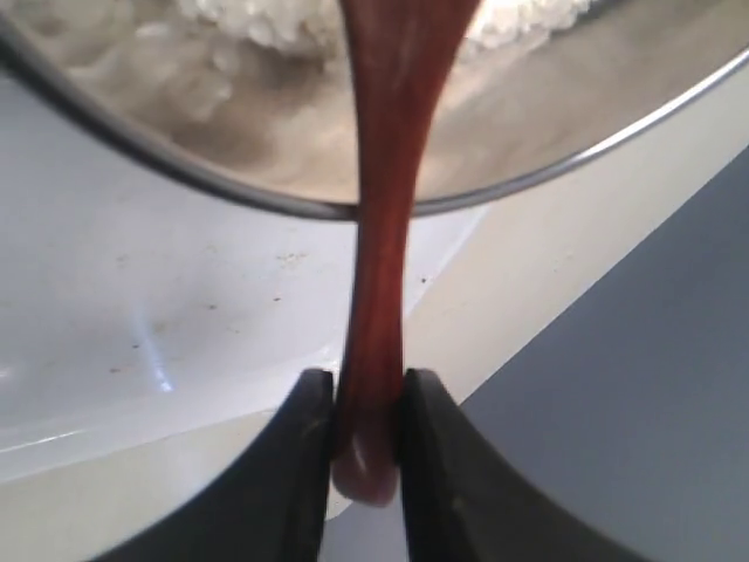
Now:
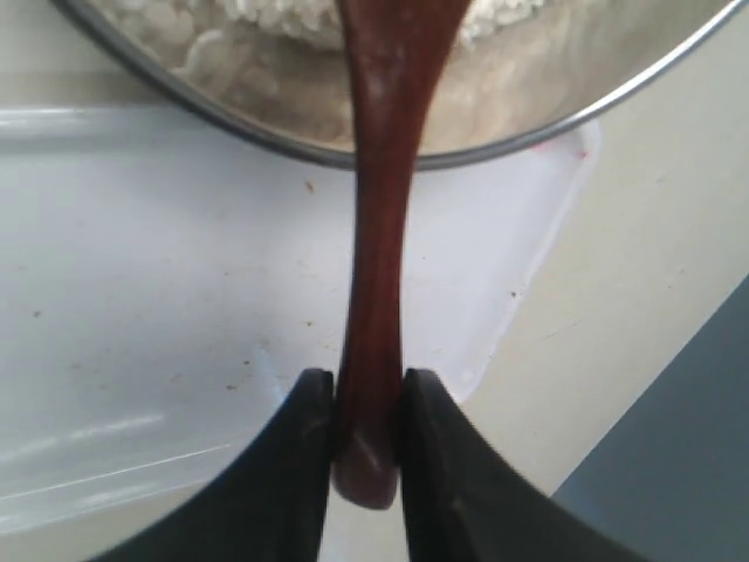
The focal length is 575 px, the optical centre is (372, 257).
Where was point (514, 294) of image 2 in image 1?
[424, 280]
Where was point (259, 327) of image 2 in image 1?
[155, 311]
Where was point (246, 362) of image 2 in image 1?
[135, 346]
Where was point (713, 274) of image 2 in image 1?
[593, 261]
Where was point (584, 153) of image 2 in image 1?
hidden
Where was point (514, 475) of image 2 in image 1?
on the gripper
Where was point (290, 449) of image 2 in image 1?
on the gripper
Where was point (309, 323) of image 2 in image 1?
[212, 306]
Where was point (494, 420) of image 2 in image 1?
hidden
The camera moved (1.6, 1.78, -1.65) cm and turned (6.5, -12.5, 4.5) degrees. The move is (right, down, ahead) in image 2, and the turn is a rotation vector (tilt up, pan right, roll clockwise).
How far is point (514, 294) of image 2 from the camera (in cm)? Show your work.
Match in image 1: (424, 280)
Lens distortion: small
Corrected for the turn = (424, 280) rotated by (-6.5, 12.5, -4.5) degrees = (561, 339)
Parallax in x = 561 - 514 = 47 px
Pixels from centre = 561 - 372 = 189 px
Depth = (focal length · move right - pixels from centre · move ahead) / parallax = (575 · 1.6 - 189 · (-1.65)) / 47 = (920 - (-311.85)) / 47 = 1231.85 / 47 = 26.2 cm
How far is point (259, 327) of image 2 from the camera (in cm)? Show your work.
Match in image 1: (155, 311)
Lens distortion: small
Corrected for the turn = (155, 311) rotated by (-6.5, 12.5, -4.5) degrees = (294, 385)
Parallax in y = 385 - 327 = 58 px
Pixels from centre = 385 - 257 = 128 px
Depth = (focal length · move down - pixels from centre · move ahead) / parallax = (575 · 1.78 - 128 · (-1.65)) / 58 = (1023.5 - (-211.2)) / 58 = 1234.7 / 58 = 21.3 cm
